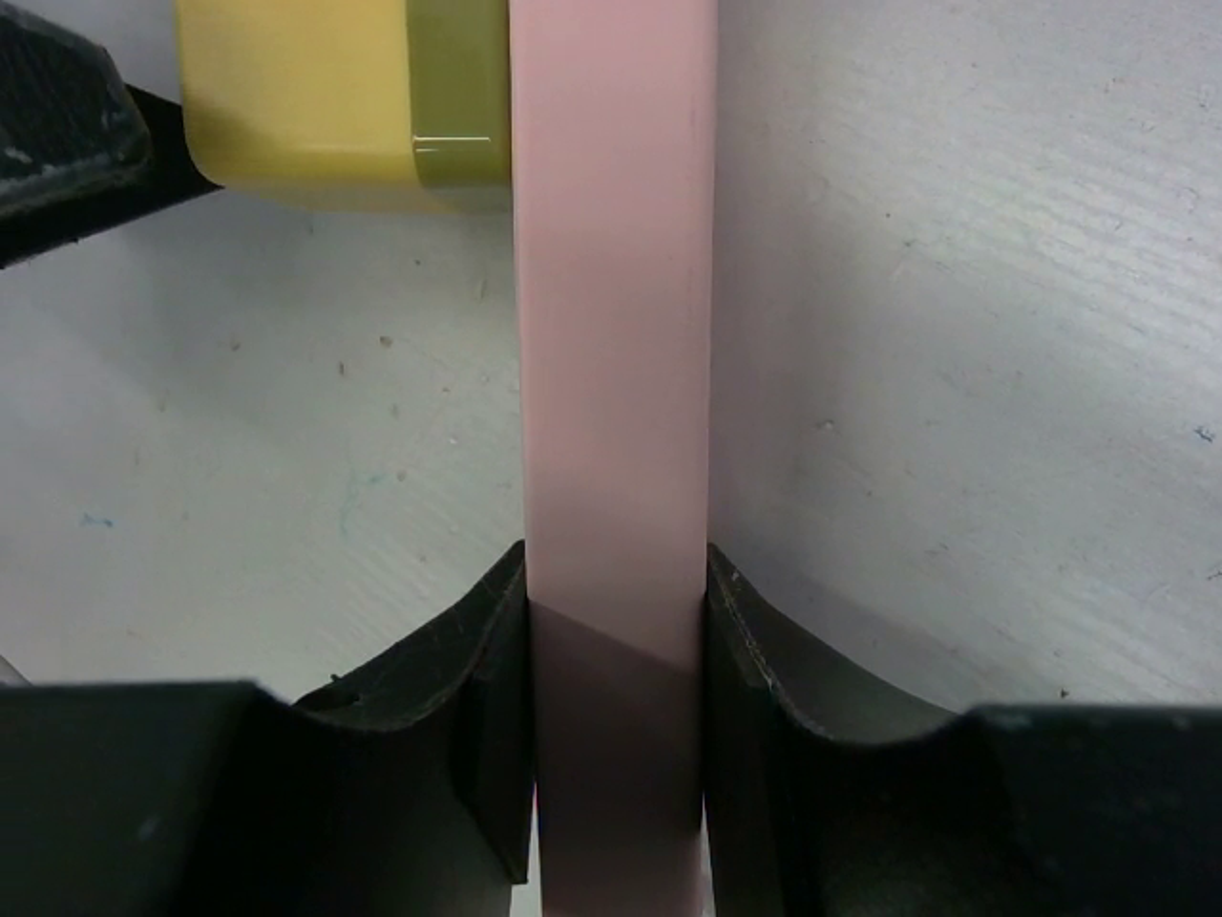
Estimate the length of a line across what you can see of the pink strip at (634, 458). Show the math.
Physical span ≈ 2.6 cm
Edge pixels: (524, 458), (707, 458)
Span in the image = 707 - 524 = 183 px
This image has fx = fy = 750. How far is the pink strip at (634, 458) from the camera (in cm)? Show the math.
Depth = focal length · physical span / span in the image = 750 · 2.6 / 183 = 10.7 cm
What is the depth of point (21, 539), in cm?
25.1
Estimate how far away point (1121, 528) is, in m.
0.121
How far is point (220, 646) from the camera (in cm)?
21.8
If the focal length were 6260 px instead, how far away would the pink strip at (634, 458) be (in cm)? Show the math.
Depth = focal length · physical span / span in the image = 6260 · 2.6 / 183 = 88.9 cm
